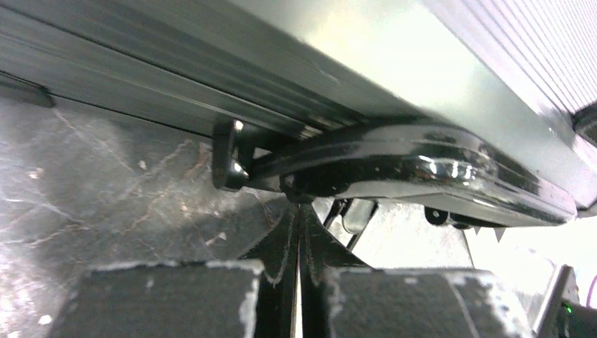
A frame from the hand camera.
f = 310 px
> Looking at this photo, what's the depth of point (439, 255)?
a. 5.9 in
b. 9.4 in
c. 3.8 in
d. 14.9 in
b.
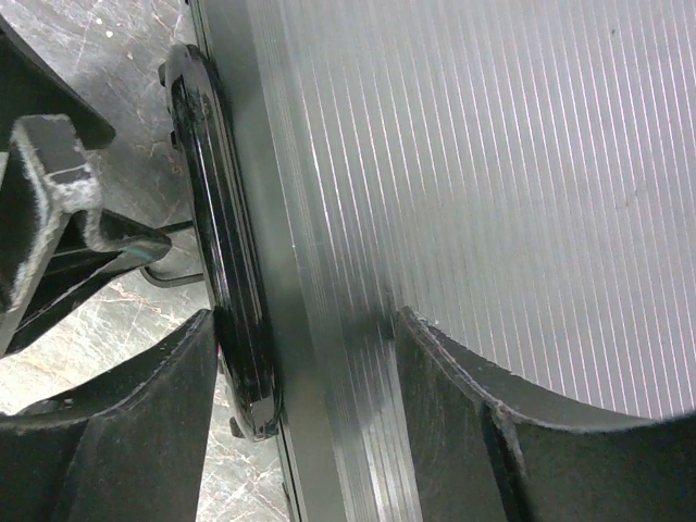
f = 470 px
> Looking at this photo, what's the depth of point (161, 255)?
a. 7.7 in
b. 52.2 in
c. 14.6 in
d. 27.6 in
a.
